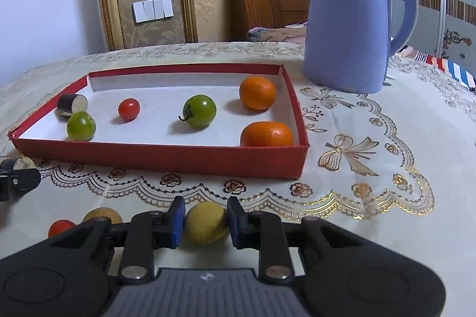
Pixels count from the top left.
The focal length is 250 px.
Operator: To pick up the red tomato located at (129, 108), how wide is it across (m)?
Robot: 0.028 m.
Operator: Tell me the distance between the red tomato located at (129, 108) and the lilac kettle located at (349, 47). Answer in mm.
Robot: 319 mm.
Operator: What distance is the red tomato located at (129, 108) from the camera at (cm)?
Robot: 28.4 cm.
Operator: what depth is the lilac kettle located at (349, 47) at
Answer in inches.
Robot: 11.7 in.
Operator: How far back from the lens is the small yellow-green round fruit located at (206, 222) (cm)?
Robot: 12.5 cm.
